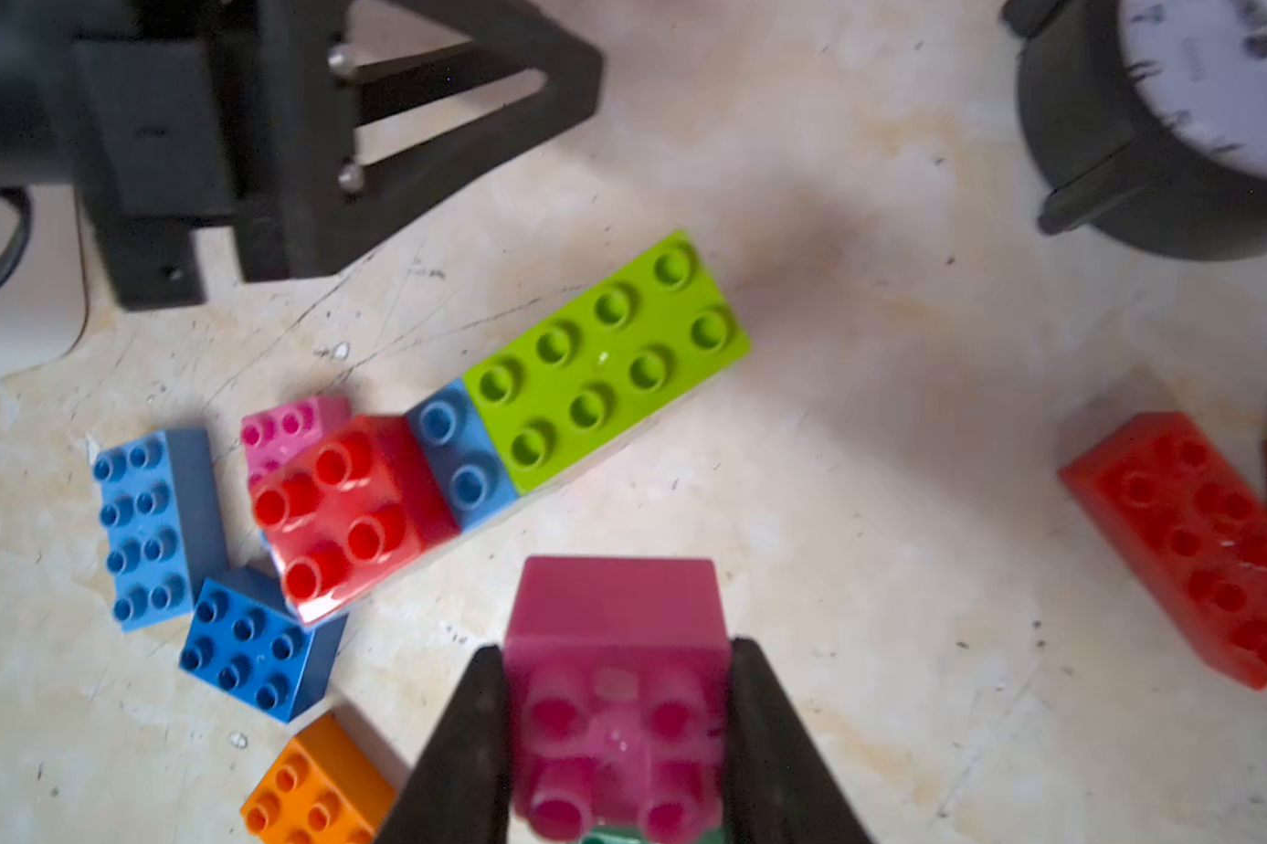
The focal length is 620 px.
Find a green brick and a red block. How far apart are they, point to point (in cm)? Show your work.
Green brick: pixel (649, 332), depth ≈ 14.0 cm
Red block: pixel (351, 511), depth ≈ 13.2 cm
Difference in the image plane ≈ 7.4 cm
Depth difference = 14.0 − 13.2 = 0.8 cm
Distance = √(difference in the image plane² + depth difference²) = √(7.4² + 0.8²) = 7.4 cm
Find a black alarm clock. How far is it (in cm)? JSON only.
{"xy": [1246, 24], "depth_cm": 17.3}
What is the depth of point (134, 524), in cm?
23.0
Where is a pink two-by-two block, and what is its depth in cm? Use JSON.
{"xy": [618, 648], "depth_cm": 8.3}
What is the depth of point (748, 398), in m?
0.213
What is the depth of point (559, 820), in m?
0.068
